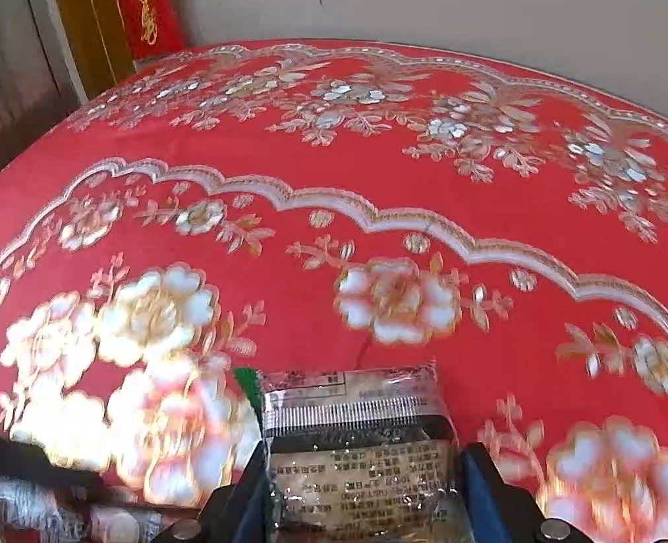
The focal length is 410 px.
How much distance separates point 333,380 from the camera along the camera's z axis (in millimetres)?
112

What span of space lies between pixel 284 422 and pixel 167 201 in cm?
17.7

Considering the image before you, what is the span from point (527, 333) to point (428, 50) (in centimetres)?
37.4

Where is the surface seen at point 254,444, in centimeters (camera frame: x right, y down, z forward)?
(-2.8, 5.7, 12.7)

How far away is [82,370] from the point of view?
0.508 feet

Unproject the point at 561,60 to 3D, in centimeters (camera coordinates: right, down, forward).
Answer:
(23.1, -23.9, 34.4)

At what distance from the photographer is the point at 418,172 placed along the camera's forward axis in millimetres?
225

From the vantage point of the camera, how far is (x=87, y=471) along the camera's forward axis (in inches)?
4.55

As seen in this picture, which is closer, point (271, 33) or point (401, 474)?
point (401, 474)

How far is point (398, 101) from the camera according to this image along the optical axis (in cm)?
29.7

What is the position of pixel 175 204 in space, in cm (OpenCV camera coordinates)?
(-9.4, -4.2, 22.8)

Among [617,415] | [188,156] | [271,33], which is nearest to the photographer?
[617,415]

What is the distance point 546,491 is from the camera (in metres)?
0.103

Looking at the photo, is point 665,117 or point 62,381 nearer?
point 62,381

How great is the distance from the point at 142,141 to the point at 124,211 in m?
0.106

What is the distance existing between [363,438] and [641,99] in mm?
450

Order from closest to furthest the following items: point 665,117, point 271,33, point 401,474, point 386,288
point 401,474
point 386,288
point 665,117
point 271,33

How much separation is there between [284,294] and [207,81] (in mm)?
329

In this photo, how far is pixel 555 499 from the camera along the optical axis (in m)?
0.101

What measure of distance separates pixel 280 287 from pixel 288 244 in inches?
1.04

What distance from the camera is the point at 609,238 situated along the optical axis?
179 millimetres

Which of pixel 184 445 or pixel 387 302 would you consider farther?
pixel 387 302

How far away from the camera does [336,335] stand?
0.154 meters
